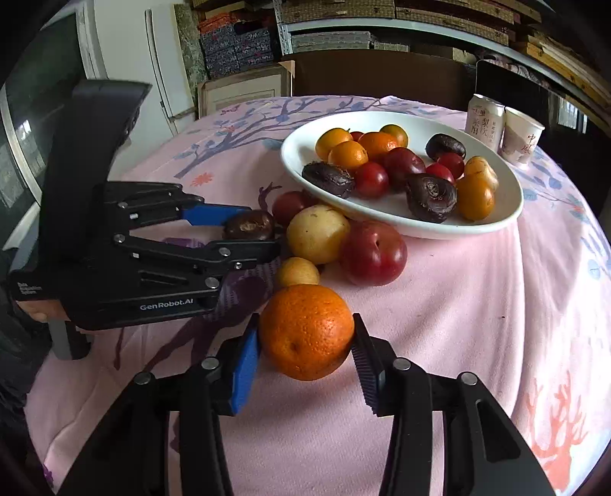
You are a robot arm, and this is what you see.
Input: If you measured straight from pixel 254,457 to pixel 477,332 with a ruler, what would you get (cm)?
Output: Approximately 14.8 cm.
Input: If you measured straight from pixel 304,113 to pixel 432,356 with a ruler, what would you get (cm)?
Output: Approximately 46.6 cm.
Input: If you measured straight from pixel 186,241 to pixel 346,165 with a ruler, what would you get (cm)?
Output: Approximately 16.0 cm.
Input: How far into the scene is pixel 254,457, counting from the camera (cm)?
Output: 8.7 cm or so.
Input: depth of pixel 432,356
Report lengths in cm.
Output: Somewhere near 11.2 cm.
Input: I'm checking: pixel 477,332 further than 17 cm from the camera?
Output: no
